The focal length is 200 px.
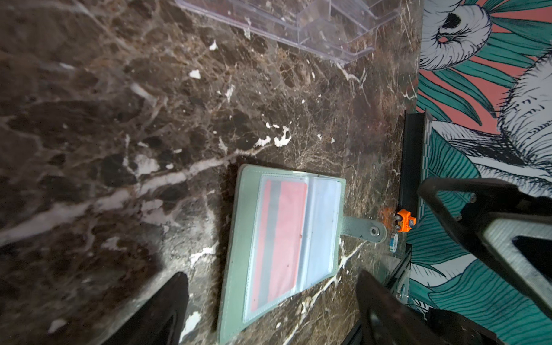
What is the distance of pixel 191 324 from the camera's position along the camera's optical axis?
11.9 cm

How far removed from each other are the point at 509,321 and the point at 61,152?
860 mm

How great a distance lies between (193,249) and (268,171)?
0.06 metres

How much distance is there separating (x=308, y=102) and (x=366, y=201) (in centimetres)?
20.6

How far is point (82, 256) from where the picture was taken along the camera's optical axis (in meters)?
0.08

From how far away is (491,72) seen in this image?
1.733 ft

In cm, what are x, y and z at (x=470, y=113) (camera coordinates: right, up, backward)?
(51.8, 14.9, -55.6)

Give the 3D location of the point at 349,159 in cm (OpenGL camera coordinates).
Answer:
(9.4, 1.6, -26.4)

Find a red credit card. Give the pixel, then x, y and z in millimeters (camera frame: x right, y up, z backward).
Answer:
[280, 235], at (3, -45, -159)

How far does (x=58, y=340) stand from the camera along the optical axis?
0.253ft

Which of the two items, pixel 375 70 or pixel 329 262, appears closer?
pixel 329 262

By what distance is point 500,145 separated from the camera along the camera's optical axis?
521mm

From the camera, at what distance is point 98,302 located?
0.09 meters

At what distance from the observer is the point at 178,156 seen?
0.10 metres

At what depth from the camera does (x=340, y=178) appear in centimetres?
23.1

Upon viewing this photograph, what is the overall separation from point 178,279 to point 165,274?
23mm

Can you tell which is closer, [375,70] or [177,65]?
[177,65]
